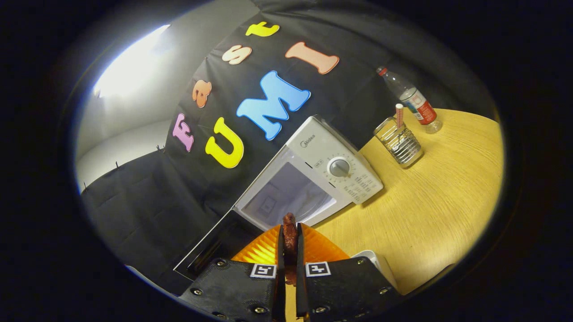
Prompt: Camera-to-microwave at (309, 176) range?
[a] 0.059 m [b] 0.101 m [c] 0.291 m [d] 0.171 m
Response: [c]

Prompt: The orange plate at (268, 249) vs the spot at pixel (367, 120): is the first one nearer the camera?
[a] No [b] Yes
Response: [b]

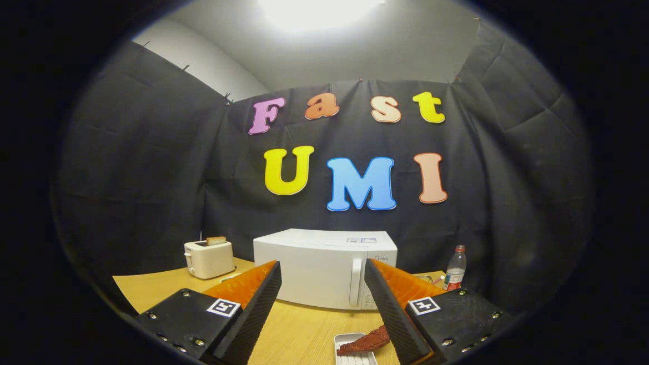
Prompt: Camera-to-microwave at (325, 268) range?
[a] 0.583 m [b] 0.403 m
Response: [b]

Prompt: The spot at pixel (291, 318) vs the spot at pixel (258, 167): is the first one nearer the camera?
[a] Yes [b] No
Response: [a]

